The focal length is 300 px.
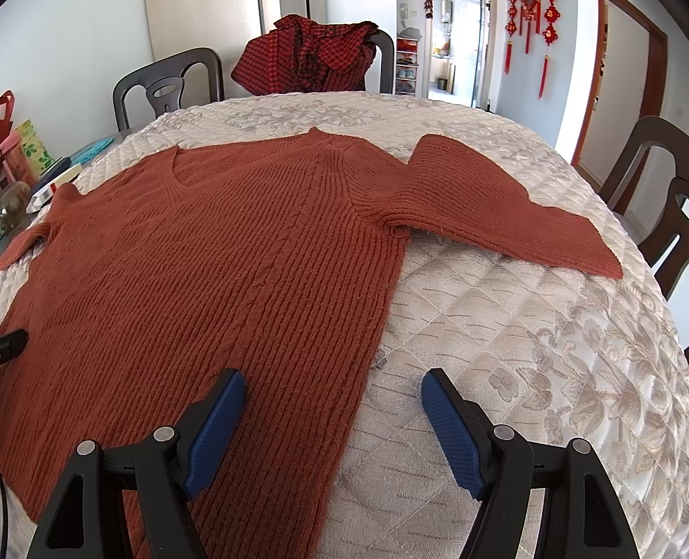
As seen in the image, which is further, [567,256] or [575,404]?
[567,256]

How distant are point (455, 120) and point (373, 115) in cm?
13.6

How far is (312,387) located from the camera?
11.1 centimetres

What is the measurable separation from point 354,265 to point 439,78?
17.314 feet

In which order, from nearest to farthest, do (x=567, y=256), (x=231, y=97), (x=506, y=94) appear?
(x=567, y=256) < (x=231, y=97) < (x=506, y=94)

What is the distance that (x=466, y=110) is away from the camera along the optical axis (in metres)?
0.467

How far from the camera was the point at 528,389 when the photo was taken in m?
0.113

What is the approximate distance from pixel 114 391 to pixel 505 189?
271 mm

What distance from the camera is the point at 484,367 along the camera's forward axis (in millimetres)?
122

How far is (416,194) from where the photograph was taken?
6.72 inches

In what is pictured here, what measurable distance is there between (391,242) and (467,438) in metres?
0.119

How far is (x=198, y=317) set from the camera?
133 mm

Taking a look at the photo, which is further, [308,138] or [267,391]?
[308,138]

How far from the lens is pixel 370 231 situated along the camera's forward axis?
173 millimetres

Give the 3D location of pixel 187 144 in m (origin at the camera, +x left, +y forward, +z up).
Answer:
(0.222, 0.350, 0.199)

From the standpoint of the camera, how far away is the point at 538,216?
0.657ft

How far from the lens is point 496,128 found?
398 mm

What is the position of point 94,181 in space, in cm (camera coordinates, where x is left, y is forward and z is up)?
(38.0, 31.3, 16.0)

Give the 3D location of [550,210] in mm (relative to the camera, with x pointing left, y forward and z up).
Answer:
(-180, 208, 63)

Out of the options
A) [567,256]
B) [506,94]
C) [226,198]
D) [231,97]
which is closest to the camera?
[567,256]

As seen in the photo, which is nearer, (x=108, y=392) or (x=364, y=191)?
(x=108, y=392)

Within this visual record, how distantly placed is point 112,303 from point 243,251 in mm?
90

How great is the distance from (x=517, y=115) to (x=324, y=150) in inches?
116.92
